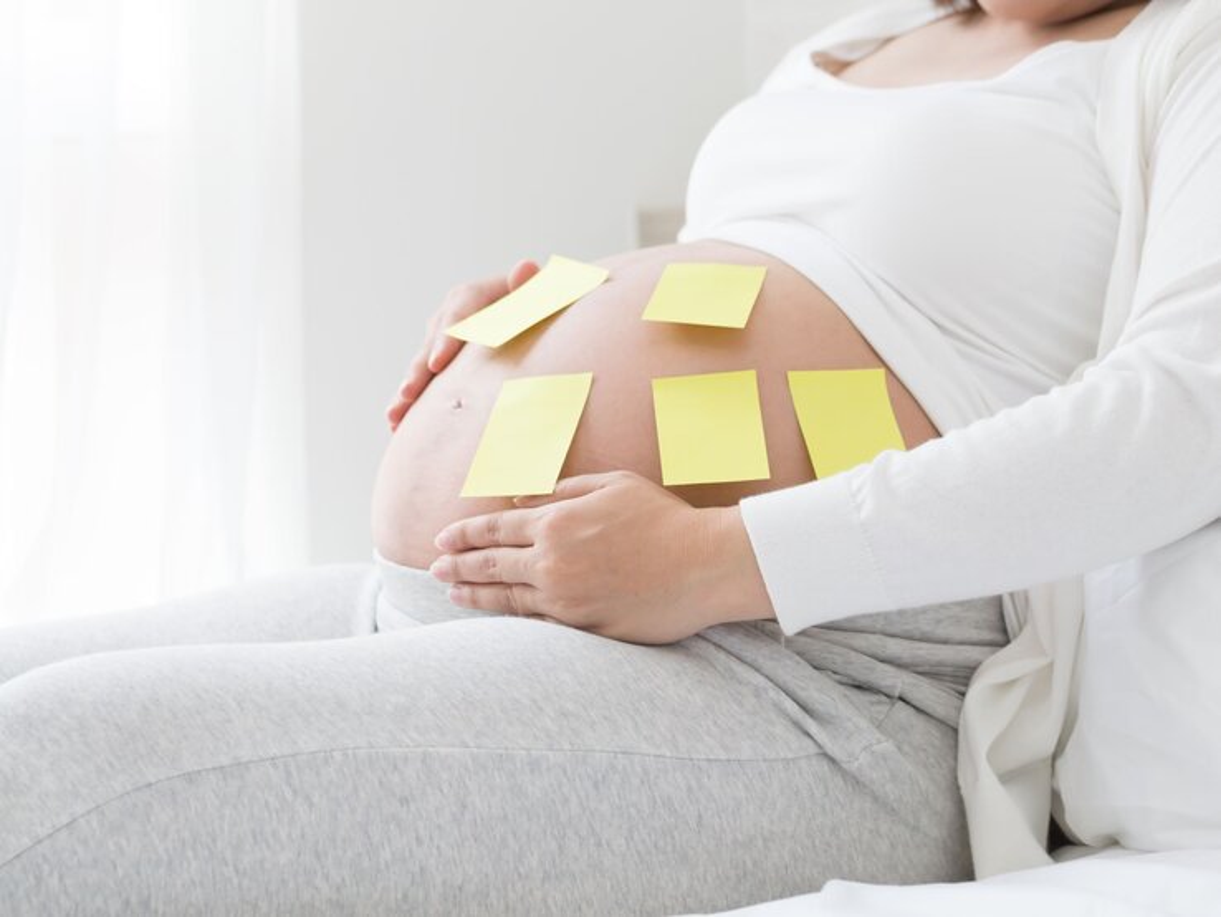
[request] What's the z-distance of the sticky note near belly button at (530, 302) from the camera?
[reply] The distance between the lens and the sticky note near belly button at (530, 302) is 1.224 meters.
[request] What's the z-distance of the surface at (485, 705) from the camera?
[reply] The distance between the lens and the surface at (485, 705) is 0.948 meters.
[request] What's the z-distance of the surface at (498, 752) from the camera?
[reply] The distance between the lens and the surface at (498, 752) is 0.936 meters.
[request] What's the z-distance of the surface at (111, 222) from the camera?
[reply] The distance between the lens and the surface at (111, 222) is 1.605 meters.
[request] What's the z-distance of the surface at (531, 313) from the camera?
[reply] The distance between the lens and the surface at (531, 313) is 1.204 meters.
